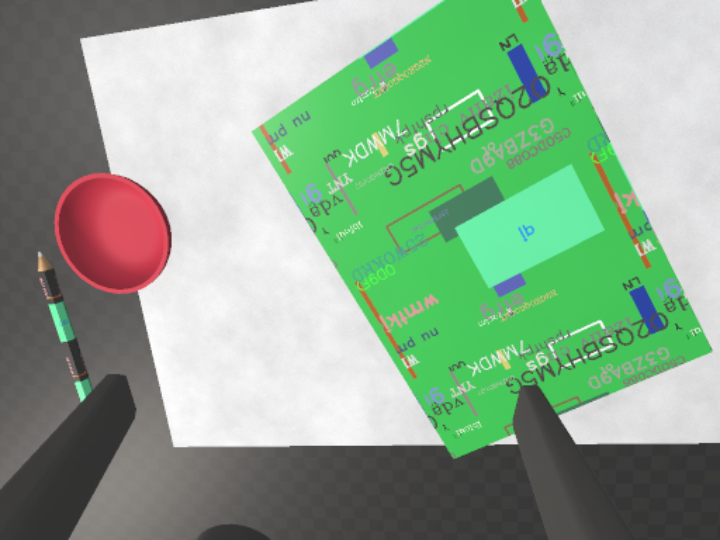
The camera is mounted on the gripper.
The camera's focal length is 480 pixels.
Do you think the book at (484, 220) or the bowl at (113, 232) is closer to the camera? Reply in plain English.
The nearer to the camera, of the book at (484, 220) and the bowl at (113, 232), is the book.

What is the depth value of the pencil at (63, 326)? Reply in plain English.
The depth of the pencil at (63, 326) is 36.3 centimeters.

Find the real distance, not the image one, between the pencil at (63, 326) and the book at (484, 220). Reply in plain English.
The real-world distance between the pencil at (63, 326) and the book at (484, 220) is approximately 31.6 centimeters.

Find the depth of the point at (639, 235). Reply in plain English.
Looking through the camera, the point at (639, 235) is about 26.4 centimeters away.

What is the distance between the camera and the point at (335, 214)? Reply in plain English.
From where the picture was taken, the point at (335, 214) is about 28.5 centimeters away.

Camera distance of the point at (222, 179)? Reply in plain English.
The camera's distance to the point at (222, 179) comes out to 32.5 centimeters.

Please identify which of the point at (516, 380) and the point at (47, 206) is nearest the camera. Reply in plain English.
In this photo, of the point at (516, 380) and the point at (47, 206), the one closer to the camera is the point at (516, 380).

